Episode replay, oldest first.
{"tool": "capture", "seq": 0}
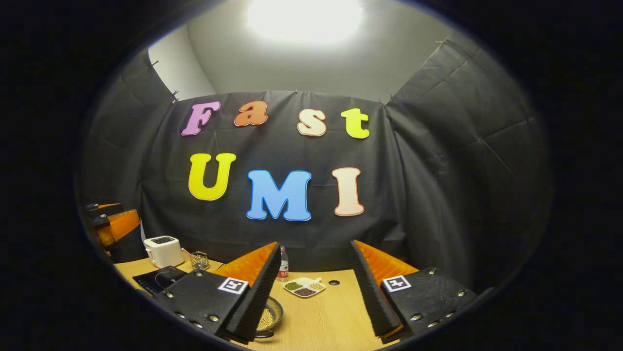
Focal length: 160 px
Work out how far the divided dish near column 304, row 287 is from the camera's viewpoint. 52.1 centimetres.
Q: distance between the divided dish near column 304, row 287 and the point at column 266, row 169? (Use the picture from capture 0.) 70.1 centimetres.
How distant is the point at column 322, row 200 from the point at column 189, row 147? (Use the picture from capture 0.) 96.5 centimetres.
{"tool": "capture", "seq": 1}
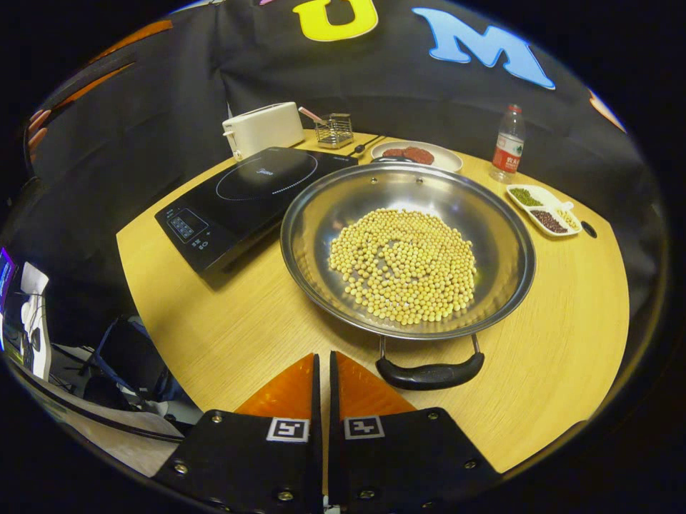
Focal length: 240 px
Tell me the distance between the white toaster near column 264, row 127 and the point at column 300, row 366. 59.3 centimetres.
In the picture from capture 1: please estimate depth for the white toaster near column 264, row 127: 46.8 centimetres.
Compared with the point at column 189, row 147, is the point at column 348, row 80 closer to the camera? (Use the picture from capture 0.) No.
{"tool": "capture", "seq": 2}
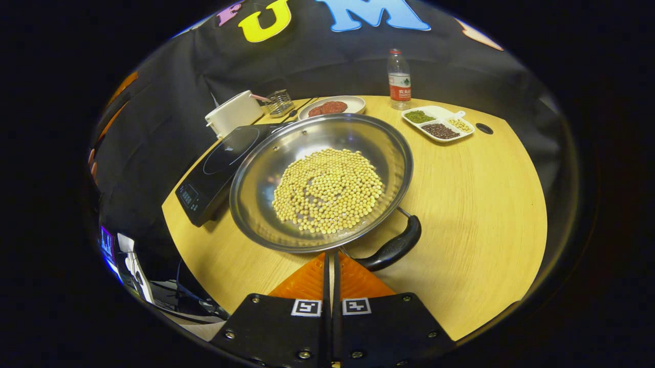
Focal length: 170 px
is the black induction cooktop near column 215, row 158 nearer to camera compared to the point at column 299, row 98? Yes.
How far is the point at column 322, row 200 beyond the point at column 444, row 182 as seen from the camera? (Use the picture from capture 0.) 29.1 centimetres.
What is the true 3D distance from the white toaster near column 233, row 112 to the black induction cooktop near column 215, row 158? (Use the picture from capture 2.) 25.7 centimetres.
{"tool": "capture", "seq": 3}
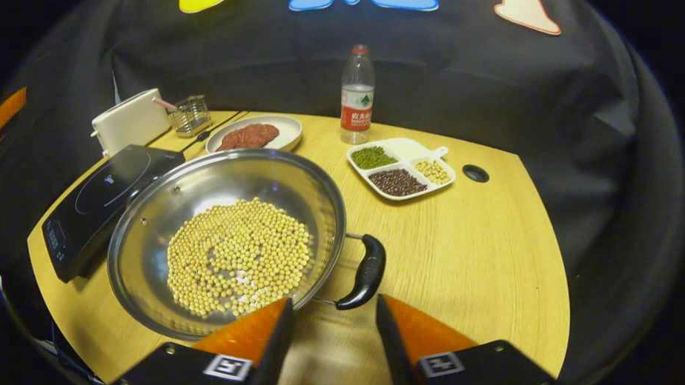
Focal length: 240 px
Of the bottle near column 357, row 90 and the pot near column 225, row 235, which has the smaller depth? The pot.
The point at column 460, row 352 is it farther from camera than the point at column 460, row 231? No.
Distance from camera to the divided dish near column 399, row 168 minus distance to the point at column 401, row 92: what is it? -9.5 centimetres.
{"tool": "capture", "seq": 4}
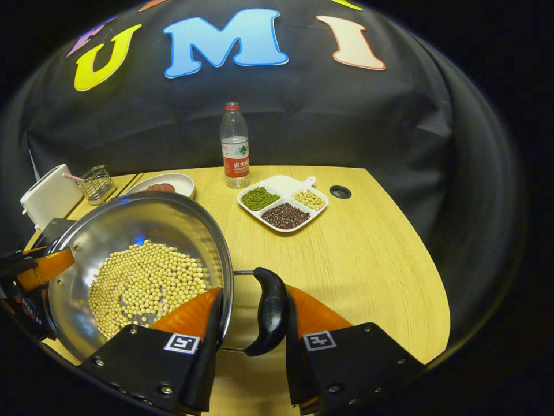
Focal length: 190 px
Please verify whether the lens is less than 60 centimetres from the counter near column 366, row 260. Yes.
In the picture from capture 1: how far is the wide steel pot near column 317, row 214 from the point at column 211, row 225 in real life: 14.7 centimetres.
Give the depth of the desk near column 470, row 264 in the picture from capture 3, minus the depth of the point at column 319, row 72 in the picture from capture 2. -24.4 centimetres.
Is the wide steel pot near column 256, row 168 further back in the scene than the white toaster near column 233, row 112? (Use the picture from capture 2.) No.
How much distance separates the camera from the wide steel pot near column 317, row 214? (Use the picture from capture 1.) 27.8 centimetres.
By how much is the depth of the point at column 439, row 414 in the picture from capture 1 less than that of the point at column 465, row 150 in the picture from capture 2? 17.7 centimetres.
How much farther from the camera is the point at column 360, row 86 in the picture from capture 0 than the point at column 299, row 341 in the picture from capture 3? 191.9 centimetres.
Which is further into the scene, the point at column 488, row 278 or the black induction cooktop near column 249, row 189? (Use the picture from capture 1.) The black induction cooktop near column 249, row 189.
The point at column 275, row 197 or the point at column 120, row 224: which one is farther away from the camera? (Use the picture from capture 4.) The point at column 275, row 197.
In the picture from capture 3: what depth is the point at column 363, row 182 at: 36.4 centimetres.
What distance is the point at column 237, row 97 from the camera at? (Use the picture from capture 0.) 94.5 centimetres.
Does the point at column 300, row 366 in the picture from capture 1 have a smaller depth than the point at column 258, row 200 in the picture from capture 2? Yes.
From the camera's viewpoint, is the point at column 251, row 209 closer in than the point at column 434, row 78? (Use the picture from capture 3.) Yes.
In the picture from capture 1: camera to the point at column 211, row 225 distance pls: 27.3 centimetres.
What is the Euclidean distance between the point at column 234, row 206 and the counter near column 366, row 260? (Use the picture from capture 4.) 27.7 centimetres.
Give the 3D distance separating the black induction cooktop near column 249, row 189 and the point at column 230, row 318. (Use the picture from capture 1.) 23.3 centimetres.
